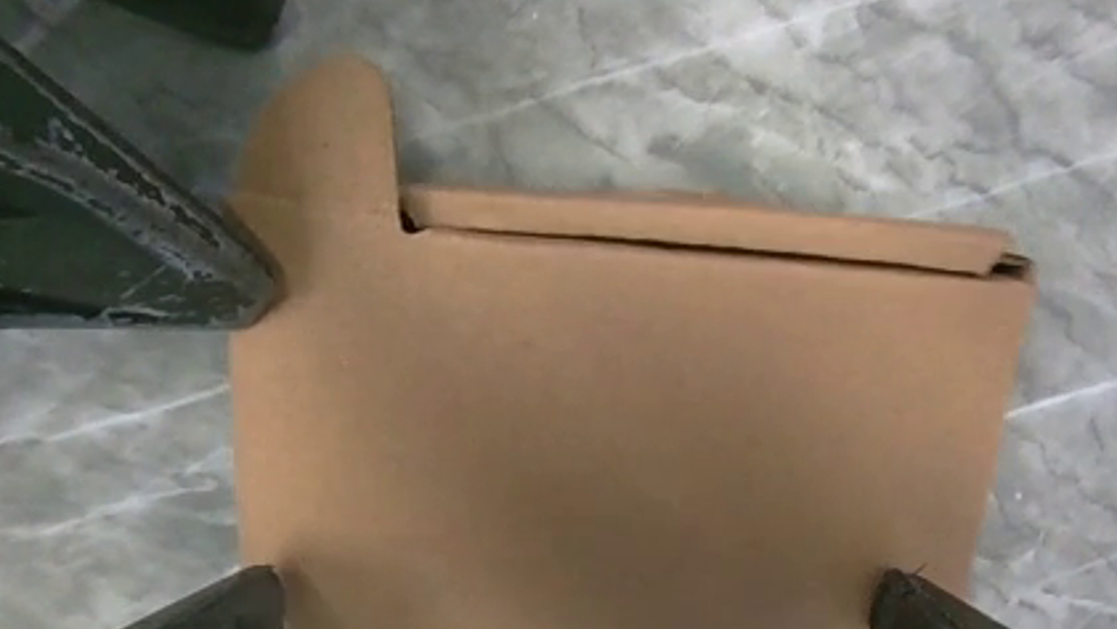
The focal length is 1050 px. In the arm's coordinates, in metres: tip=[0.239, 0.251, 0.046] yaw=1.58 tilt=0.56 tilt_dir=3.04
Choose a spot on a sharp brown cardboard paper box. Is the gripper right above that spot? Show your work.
Sharp brown cardboard paper box: pixel (590, 460)
Spot straight below the gripper: (575, 579)
Offset right in the image ~ 0.002 m
Offset up in the image ~ 0.018 m
Image right, in the arm's axes = (cos(yaw), sin(yaw)) = (cos(1.58), sin(1.58)) = (-0.009, 1.000)
Image up, in the arm's axes = (-sin(yaw), cos(yaw)) = (-1.000, -0.009)
Move = offset right * image right + offset up * image up = 0.002 * (-0.009, 1.000) + 0.018 * (-1.000, -0.009) = (-0.018, 0.002) m
Goal = tip + move = (0.239, 0.251) + (-0.018, 0.002) = (0.221, 0.253) m
Length of the move = sqrt((-0.018)**2 + 0.002**2) = 0.018 m
Lined up (within 0.02 m)? 0.018 < 0.02, so yes
